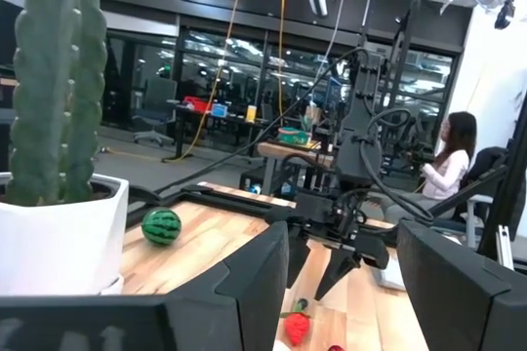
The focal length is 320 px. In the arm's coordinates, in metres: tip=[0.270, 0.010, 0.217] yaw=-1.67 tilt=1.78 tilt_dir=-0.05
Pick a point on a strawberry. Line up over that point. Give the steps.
Strawberry: at (296, 323)
Where the gripper would land: below the picture
Gap right in the picture ≈ 0.012 m
Gap up in the picture ≈ 0.243 m
Picture right, in the arm's axes = (cos(yaw), sin(yaw)) = (cos(-1.67), sin(-1.67)) = (-0.099, -0.995)
Picture up, in the arm's axes = (-sin(yaw), cos(yaw)) = (0.995, -0.099)
Move = gap right × picture right + gap up × picture up = 0.012 × (-0.099, -0.995) + 0.243 × (0.995, -0.099) = (0.241, -0.036) m
Goal = tip + move = (0.270, 0.010) + (0.241, -0.036) = (0.511, -0.026) m
Distance to move = √(0.241² + (-0.036)²) = 0.244 m
Lined up to begin with (within 0.02 m)? 0.244 ≥ 0.02, so no
